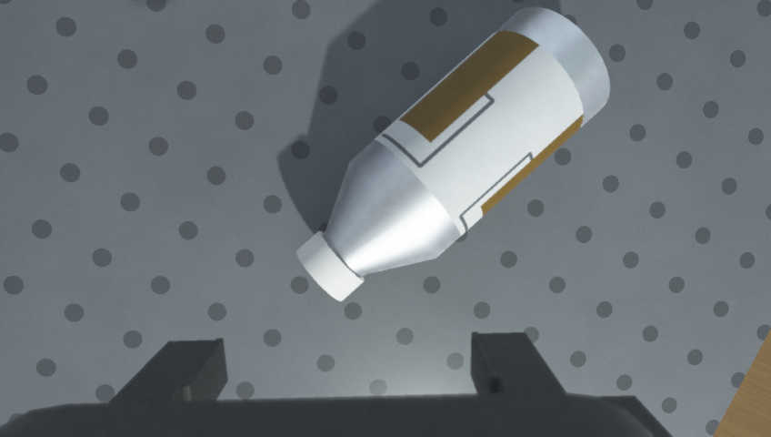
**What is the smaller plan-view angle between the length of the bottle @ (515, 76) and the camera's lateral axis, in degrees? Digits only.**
42

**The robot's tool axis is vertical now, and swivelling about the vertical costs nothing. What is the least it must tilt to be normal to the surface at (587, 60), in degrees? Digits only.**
10

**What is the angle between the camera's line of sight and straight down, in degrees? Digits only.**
6

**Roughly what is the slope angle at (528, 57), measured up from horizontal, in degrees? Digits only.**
23

